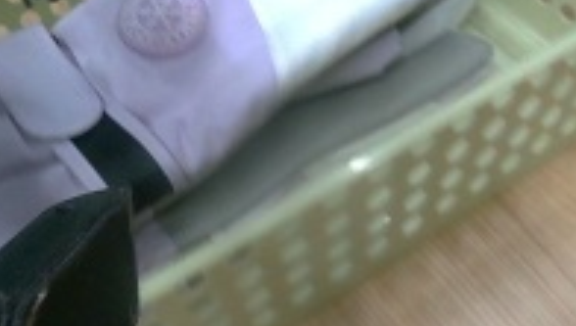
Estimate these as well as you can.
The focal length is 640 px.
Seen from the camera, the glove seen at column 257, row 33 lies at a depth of 8.6 in.
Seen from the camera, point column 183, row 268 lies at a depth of 5.8 in.
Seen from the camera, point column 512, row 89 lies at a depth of 7.3 in.
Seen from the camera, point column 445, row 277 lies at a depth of 8.9 in.
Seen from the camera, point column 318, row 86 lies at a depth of 9.6 in.
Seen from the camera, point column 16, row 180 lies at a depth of 7.6 in.
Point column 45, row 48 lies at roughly 8.9 in from the camera.
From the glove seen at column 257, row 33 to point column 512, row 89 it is 3.4 in.
